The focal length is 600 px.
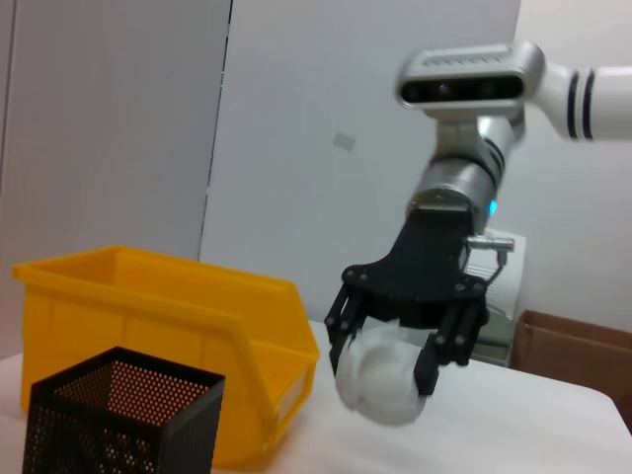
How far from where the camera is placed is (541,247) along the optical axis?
2.78 meters

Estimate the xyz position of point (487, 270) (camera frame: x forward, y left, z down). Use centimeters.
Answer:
(275.9, -81.3, 13.9)

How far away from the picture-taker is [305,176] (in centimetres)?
89.3

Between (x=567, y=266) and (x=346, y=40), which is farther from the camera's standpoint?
(x=567, y=266)

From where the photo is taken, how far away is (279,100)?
2.904 ft

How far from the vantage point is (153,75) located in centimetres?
72.9

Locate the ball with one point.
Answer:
(380,386)

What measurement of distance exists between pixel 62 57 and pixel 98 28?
0.06 metres

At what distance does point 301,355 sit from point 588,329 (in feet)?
8.23

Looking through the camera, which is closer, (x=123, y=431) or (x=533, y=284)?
(x=123, y=431)

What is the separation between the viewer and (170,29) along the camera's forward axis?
742 millimetres

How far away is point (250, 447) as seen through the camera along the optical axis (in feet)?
1.42

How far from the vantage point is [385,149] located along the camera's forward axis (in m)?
0.86

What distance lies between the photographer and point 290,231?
909mm

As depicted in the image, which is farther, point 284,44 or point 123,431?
point 284,44

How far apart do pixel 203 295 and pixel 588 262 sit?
2.58 m

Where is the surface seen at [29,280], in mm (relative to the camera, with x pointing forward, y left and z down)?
(453, 209, 31)

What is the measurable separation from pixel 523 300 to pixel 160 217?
237.9cm
